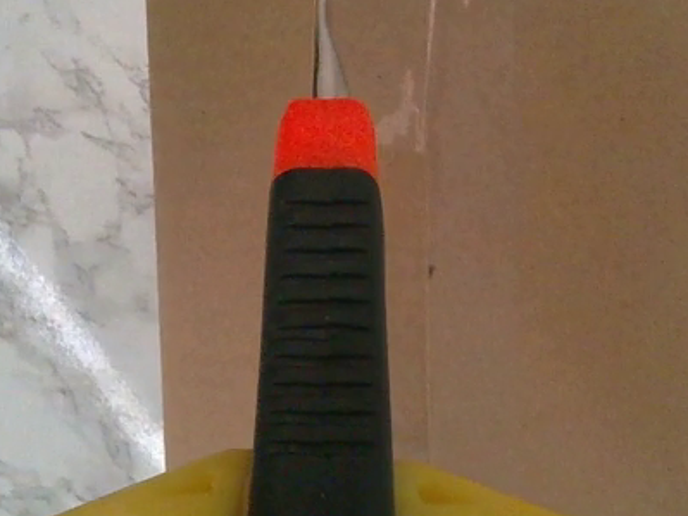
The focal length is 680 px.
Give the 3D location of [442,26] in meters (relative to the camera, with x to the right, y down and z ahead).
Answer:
(0.023, -0.053, 0.156)

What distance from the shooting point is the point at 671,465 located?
16.6 cm

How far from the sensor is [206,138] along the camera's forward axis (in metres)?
0.164

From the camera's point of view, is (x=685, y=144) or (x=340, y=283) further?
(x=685, y=144)

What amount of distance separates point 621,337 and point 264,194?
9.0 cm

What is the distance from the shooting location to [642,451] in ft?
0.539

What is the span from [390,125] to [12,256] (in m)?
0.256

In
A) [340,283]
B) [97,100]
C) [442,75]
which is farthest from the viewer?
[97,100]

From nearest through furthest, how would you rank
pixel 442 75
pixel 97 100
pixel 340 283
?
pixel 340 283
pixel 442 75
pixel 97 100

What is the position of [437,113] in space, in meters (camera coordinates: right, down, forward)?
(0.021, -0.033, 0.156)

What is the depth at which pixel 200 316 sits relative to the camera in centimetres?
16.9

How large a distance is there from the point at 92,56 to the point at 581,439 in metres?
0.280

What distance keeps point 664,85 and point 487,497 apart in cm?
11.9

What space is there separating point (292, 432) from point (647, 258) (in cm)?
12.0

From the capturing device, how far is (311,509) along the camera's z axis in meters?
0.065

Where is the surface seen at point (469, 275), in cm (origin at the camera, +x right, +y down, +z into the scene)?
(2.9, 0.4, 15.8)

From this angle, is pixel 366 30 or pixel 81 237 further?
pixel 81 237

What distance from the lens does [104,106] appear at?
1.071 feet

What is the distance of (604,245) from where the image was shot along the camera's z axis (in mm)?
160

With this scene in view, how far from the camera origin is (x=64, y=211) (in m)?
0.333

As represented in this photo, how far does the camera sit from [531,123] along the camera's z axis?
0.158 metres

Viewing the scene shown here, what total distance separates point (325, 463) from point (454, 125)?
0.106 meters

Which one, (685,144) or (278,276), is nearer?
(278,276)
